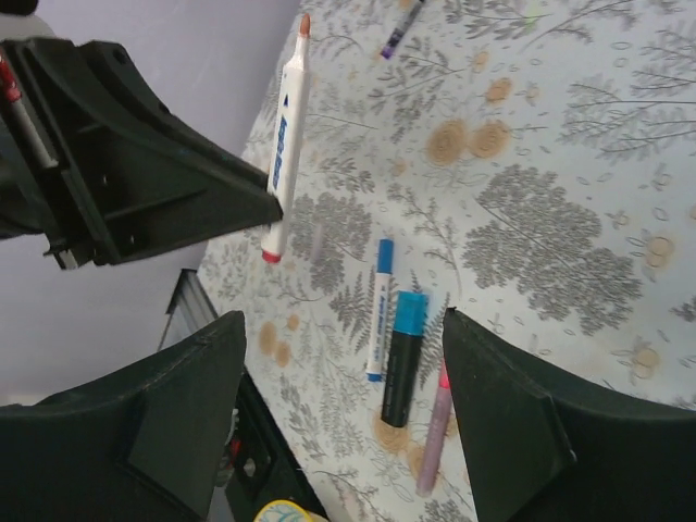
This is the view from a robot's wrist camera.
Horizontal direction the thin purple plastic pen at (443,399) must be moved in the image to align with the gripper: left.
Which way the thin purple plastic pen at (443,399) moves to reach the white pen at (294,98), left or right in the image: left.
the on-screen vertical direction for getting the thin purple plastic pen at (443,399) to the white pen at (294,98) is up
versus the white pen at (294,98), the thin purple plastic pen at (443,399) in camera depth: farther
